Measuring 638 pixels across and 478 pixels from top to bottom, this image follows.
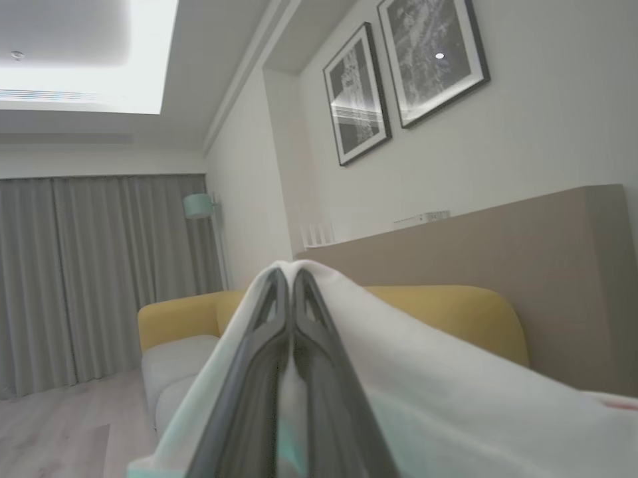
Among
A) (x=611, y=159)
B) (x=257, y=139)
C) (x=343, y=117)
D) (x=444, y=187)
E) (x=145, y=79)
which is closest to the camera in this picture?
(x=611, y=159)

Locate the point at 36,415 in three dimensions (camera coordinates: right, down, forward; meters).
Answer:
(-2.093, 1.311, 2.095)

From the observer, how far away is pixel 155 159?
357.2 centimetres

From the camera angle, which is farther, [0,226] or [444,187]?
[0,226]

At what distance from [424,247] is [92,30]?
255.9 cm

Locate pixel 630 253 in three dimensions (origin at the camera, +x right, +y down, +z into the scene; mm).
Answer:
(824, 40, 901)

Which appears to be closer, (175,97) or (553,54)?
(553,54)

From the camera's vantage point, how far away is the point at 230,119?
9.479 feet

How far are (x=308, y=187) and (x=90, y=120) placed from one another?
219.6 centimetres

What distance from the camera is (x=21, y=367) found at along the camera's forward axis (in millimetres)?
2658

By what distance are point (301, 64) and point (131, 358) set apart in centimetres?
318.0

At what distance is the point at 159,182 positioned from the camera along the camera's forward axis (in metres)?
3.627

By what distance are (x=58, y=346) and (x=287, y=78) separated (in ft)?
10.549

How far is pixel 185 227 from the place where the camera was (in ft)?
12.087

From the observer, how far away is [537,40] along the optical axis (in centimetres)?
111.6

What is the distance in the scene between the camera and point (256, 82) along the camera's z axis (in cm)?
234.8

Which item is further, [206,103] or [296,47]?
[206,103]

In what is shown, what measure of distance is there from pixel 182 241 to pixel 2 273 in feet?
5.600

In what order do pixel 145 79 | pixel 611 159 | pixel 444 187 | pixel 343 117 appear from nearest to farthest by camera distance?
pixel 611 159, pixel 444 187, pixel 343 117, pixel 145 79

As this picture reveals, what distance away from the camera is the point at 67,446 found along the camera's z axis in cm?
159.2

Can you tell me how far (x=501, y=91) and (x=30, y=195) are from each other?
12.898 feet

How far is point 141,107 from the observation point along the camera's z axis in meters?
2.829

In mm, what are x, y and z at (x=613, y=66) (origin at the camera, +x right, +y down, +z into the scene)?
(824, -486, 958)
